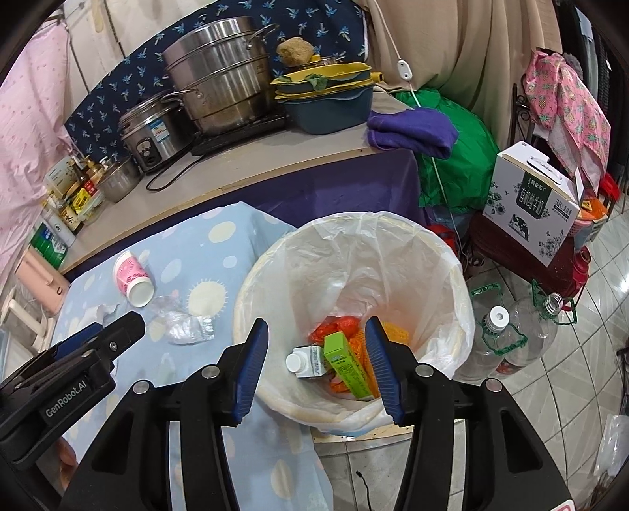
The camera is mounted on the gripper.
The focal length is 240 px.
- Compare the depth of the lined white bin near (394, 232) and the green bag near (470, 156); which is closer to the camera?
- the lined white bin
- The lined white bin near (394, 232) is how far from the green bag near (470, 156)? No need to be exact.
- 45 centimetres
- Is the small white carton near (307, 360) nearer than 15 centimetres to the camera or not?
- no
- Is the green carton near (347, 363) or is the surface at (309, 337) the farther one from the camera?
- the surface at (309, 337)
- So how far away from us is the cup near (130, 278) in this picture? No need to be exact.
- 31 centimetres
